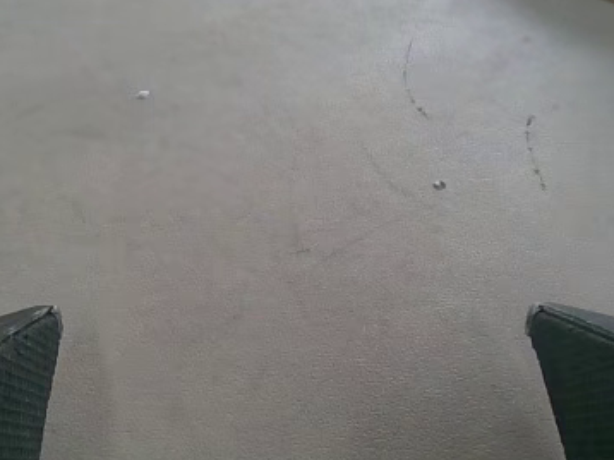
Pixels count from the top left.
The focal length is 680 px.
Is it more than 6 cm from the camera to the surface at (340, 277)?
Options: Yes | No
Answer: Yes
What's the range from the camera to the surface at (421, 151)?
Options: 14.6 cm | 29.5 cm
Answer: 14.6 cm
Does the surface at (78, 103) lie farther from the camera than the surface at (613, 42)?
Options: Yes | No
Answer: No
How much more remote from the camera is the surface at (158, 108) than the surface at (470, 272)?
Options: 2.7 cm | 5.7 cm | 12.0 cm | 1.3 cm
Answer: 2.7 cm
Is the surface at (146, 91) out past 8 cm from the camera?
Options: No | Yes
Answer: Yes
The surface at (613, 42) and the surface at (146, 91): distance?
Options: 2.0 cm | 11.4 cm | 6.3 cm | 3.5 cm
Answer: 11.4 cm
